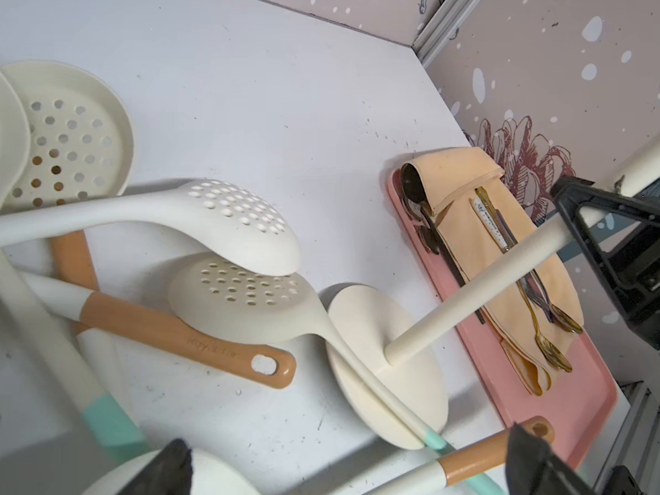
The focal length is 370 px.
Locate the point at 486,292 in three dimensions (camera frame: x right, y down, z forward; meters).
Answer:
(0.112, 0.030, 0.259)

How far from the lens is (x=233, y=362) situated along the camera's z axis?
223 millimetres

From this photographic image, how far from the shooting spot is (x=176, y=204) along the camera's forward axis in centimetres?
24.4

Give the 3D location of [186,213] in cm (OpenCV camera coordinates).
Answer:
(-9.2, -2.1, 24.5)

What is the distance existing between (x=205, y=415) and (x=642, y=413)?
0.65 m

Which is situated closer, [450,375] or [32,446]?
[32,446]

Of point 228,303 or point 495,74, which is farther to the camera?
point 495,74

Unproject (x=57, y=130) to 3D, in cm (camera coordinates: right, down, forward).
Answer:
(-17.6, -7.2, 25.0)

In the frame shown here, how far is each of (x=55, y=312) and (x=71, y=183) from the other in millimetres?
77

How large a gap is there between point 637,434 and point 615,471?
114 mm

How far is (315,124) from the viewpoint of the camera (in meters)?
0.46

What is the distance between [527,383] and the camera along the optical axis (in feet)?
1.40

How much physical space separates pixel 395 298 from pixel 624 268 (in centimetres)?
21.1

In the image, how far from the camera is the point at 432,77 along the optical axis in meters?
0.81

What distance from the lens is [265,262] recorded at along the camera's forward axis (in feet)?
0.87

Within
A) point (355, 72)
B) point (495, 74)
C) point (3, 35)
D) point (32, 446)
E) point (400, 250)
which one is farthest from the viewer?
point (495, 74)

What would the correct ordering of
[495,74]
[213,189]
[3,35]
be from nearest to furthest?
[213,189] → [3,35] → [495,74]

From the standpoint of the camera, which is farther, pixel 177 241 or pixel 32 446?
pixel 177 241

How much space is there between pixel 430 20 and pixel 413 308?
646mm

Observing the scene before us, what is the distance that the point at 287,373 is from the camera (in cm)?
23.8

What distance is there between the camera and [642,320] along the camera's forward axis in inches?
7.86

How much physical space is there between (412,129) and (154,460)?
0.57 m

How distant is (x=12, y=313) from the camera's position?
0.660ft
